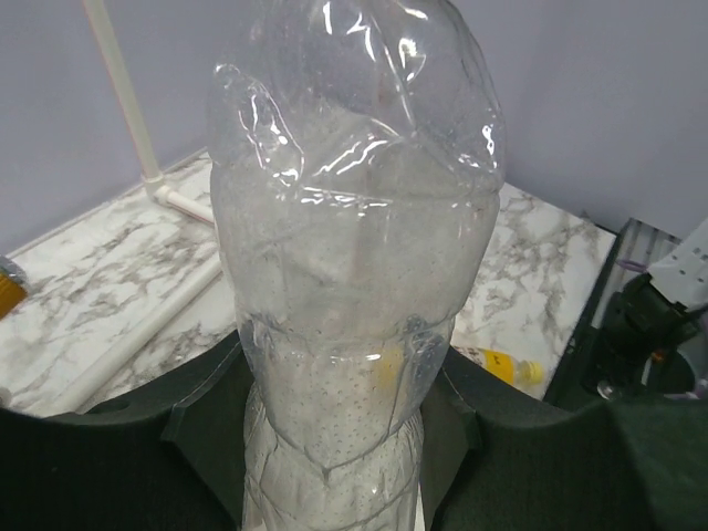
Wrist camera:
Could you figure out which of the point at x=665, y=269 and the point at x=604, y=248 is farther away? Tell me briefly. Farther: the point at x=604, y=248
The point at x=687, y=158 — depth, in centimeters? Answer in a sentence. The point at x=687, y=158 sits about 70.0 cm away.
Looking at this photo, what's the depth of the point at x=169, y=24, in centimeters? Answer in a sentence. The point at x=169, y=24 sits about 65.3 cm away.
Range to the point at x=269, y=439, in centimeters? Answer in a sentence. It's 10.3 cm away.
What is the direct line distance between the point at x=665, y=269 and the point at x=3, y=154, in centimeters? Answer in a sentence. They're about 83.2 cm apart.
